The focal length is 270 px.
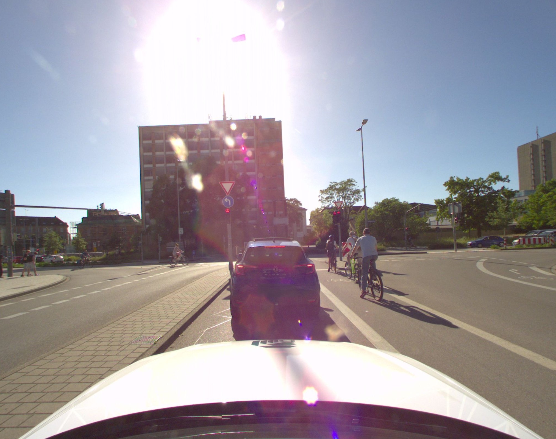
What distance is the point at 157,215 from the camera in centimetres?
5061

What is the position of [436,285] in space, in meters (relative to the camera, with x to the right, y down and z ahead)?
(4.96, 2.08, 8.40)

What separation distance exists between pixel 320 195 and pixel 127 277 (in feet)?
200

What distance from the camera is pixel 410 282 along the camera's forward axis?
29.6ft

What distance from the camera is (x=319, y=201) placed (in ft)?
227

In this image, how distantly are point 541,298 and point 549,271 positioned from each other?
6.14m

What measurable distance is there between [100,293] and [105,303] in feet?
7.63

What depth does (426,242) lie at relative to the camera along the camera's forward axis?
44.6m

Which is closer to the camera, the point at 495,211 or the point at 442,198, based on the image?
the point at 495,211

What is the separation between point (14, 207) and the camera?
62.6ft

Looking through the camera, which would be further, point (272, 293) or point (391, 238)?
point (391, 238)

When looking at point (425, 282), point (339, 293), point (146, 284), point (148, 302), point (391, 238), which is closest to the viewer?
point (148, 302)

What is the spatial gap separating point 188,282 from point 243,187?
46934mm

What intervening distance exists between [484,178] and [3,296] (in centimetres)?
6163

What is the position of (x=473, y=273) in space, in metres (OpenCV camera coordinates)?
(7.96, 2.19, 11.03)

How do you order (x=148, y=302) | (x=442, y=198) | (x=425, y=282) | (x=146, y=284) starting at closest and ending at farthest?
(x=148, y=302), (x=425, y=282), (x=146, y=284), (x=442, y=198)

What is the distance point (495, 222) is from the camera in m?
37.8

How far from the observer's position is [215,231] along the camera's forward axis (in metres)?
50.7

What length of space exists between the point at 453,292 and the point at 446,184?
53189 millimetres

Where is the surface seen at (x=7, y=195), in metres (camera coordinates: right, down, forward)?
(-19.52, -1.70, 18.73)

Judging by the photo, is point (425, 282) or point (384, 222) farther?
point (384, 222)

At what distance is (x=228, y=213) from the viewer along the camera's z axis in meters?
54.5

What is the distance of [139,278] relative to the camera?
12773 mm
